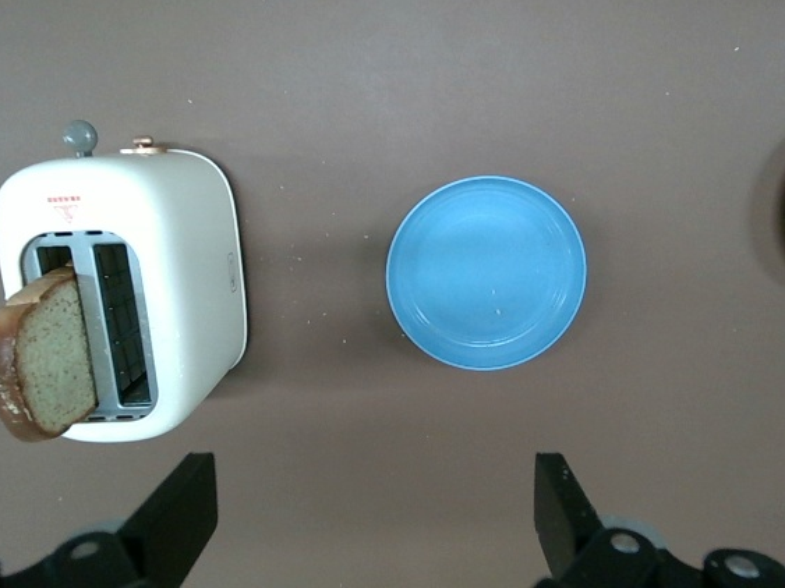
Using clock directions with 12 straight ahead, is the toaster nearer 3 o'clock or 9 o'clock for someone behind the camera facing the same way?
9 o'clock

If you read the photo like a line of English text, does the toaster come before or after the middle?
before

